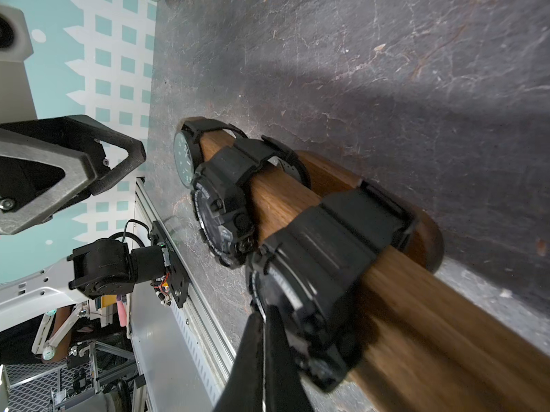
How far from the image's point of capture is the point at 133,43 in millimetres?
523

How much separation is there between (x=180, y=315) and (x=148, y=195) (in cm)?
29.7

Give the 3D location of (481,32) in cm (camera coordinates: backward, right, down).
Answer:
(-11.9, 10.2, -8.1)

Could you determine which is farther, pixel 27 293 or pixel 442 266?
pixel 27 293

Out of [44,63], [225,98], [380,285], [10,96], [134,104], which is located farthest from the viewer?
[134,104]

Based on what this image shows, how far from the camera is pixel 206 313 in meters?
0.366

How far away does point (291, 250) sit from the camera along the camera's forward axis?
0.271ft

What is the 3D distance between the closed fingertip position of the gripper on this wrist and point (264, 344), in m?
0.015

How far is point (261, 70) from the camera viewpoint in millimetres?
236

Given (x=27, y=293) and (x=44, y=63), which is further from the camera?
(x=44, y=63)

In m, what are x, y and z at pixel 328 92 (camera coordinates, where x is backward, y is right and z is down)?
(-0.183, 0.041, -0.083)

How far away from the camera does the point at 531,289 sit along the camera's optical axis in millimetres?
114

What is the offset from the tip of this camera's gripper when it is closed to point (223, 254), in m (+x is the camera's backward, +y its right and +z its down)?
(-0.026, -0.022, -0.024)

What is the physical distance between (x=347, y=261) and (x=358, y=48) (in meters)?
0.152

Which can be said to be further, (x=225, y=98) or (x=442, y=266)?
(x=225, y=98)

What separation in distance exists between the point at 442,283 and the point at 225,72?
0.982 feet

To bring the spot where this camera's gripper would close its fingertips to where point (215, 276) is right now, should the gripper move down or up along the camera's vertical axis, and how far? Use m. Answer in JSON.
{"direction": "down", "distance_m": 0.048}

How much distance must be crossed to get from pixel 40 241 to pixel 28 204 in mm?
630

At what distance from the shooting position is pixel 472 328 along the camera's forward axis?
2.57 inches

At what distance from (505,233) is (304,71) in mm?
168

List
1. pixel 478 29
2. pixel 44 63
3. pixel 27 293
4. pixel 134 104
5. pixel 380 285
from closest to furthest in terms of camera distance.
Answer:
1. pixel 380 285
2. pixel 478 29
3. pixel 27 293
4. pixel 44 63
5. pixel 134 104

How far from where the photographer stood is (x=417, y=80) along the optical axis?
140mm

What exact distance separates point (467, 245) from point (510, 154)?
45mm

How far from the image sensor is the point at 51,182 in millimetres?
162

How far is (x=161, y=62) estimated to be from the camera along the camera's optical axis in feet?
1.488

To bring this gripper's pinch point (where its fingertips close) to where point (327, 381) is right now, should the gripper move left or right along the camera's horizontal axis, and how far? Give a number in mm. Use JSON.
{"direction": "right", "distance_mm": 23}

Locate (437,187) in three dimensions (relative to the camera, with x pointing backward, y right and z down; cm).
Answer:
(-13.7, 9.1, -1.0)
